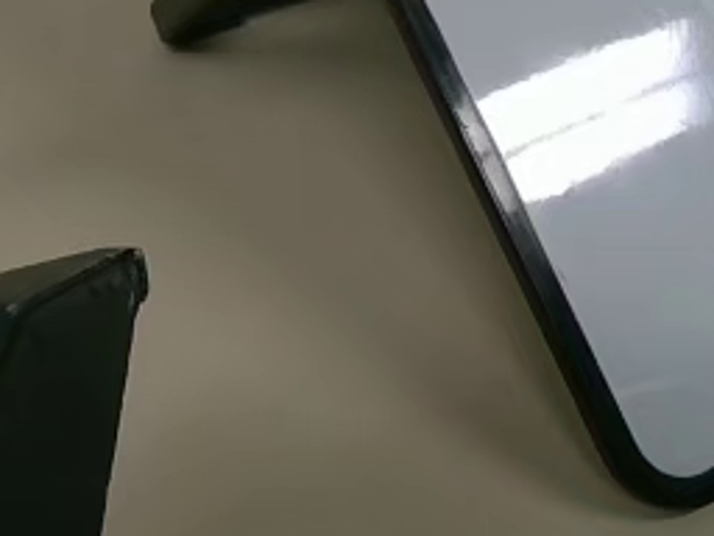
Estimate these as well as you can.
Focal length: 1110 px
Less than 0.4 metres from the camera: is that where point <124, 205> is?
Yes.
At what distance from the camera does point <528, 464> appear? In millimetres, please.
193 millimetres.
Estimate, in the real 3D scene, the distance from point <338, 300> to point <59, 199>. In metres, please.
0.069 metres.
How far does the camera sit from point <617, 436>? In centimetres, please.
17.6 centimetres.
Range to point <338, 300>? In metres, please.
0.224 metres.
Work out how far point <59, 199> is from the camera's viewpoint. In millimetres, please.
247 millimetres.
